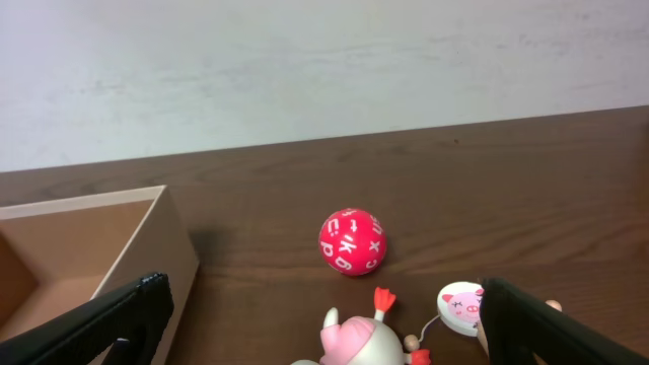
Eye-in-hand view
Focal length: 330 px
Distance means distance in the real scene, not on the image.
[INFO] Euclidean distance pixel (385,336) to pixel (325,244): 10 centimeters.
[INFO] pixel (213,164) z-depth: 57 centimeters.
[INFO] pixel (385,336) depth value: 21 centimeters.
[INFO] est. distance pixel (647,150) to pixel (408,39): 37 centimeters.
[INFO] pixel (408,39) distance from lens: 52 centimeters.
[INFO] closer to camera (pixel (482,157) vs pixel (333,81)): Pixel (482,157).
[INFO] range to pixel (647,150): 44 centimeters.
